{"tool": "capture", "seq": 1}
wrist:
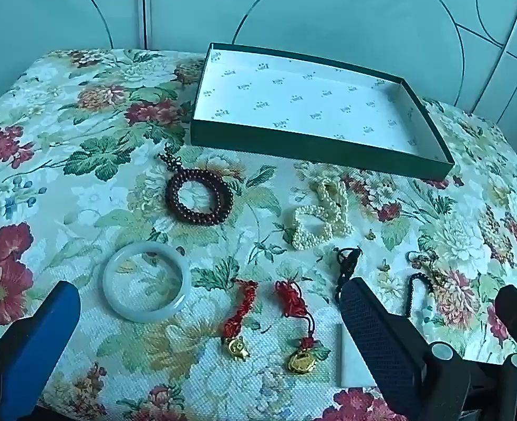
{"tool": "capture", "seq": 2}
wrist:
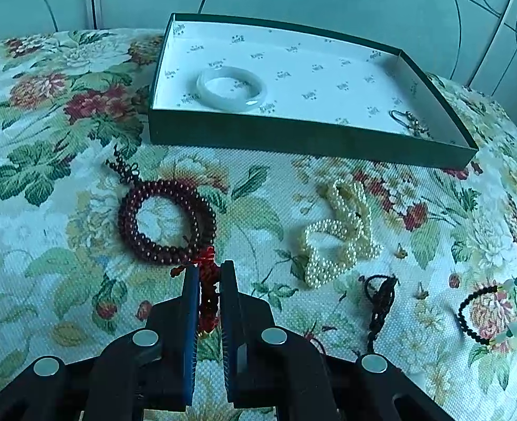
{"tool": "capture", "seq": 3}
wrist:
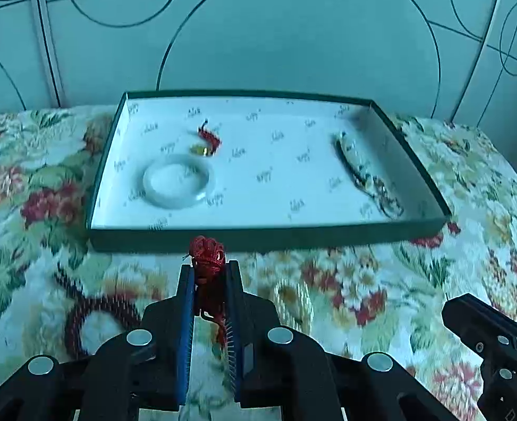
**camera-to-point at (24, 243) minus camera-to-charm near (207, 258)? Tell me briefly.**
About 0.110 metres.

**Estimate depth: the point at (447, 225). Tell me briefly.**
0.328 metres from the camera.

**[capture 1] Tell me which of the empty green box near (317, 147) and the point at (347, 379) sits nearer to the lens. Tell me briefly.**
That would be the point at (347, 379).

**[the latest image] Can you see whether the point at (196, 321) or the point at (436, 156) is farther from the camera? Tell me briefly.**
The point at (436, 156) is farther.

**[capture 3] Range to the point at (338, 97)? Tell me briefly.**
Around 0.408 metres.

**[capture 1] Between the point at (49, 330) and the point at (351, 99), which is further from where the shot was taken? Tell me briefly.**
The point at (351, 99), I'd say.

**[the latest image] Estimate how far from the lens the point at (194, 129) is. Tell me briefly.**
Approximately 0.369 metres.

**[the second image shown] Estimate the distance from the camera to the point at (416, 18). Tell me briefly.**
The point at (416, 18) sits about 0.434 metres away.

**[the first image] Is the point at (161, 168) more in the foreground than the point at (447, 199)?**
yes

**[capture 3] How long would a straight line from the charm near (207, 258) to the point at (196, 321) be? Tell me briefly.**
0.120 metres or so.

